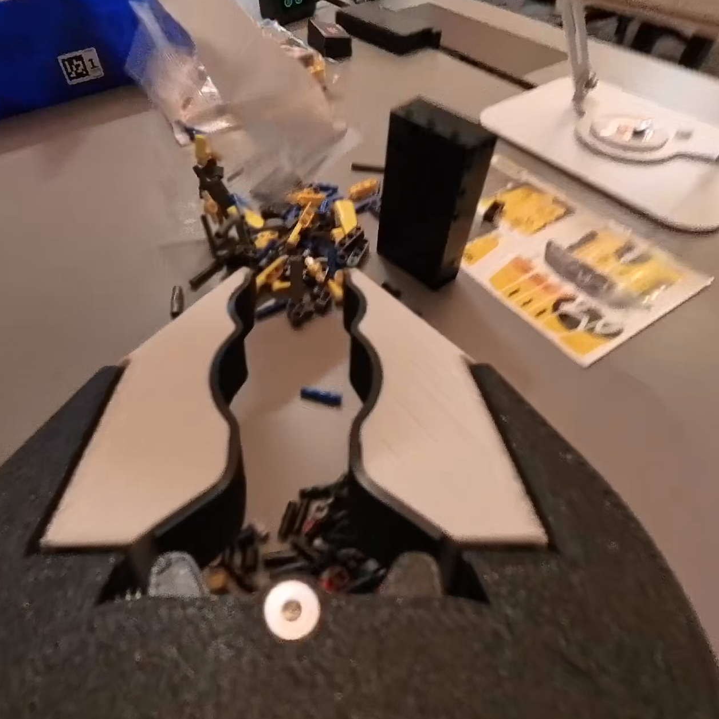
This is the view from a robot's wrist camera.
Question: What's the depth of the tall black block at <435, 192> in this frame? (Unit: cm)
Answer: Maybe 26.4 cm.

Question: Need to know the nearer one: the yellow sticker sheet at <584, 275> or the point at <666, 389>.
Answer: Closer: the point at <666, 389>

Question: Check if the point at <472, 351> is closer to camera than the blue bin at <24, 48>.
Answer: Yes

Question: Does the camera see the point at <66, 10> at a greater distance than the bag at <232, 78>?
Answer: Yes

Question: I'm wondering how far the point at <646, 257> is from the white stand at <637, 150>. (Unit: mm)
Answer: approx 134 mm

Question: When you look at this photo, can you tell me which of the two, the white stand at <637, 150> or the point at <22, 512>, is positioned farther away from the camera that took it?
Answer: The white stand at <637, 150> is more distant.

